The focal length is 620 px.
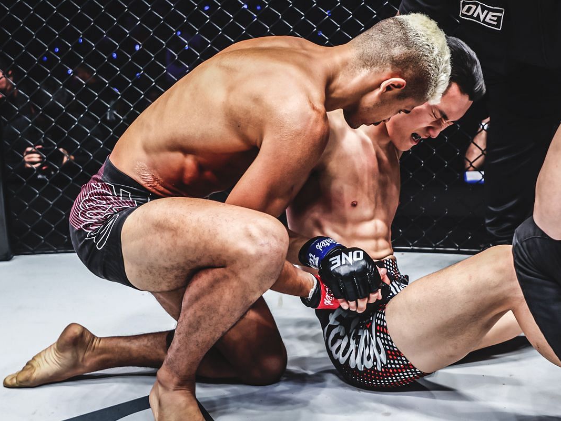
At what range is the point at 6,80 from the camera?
274 centimetres

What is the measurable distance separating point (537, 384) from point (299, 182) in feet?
2.39

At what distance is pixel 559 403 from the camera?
130 centimetres

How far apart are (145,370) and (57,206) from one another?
2.00m

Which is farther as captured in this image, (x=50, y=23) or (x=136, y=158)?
(x=50, y=23)

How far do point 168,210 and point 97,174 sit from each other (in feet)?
1.14

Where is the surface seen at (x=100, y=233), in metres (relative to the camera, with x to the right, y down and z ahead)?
(-0.37, 0.05, 1.29)

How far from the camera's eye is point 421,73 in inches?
50.3

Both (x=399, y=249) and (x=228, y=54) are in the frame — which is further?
(x=399, y=249)

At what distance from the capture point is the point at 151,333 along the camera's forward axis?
58.4 inches

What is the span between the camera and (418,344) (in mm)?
1202

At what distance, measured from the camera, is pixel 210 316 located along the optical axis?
116 cm

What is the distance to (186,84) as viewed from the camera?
4.31 ft

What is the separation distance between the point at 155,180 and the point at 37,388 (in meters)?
0.56

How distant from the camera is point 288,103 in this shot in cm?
113

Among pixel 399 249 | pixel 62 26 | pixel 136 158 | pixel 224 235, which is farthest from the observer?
pixel 62 26

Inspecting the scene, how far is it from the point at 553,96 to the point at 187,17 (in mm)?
1670

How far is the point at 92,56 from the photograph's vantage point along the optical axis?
3.03m

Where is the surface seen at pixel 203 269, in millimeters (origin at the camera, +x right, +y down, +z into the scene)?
(-147, 112, 1187)

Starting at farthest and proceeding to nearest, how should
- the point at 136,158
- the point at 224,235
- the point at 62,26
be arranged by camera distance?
the point at 62,26 > the point at 136,158 > the point at 224,235

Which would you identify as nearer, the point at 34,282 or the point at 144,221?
the point at 144,221

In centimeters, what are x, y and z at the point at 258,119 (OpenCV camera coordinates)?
(-4, -17, 115)

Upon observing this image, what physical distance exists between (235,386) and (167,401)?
0.84 ft
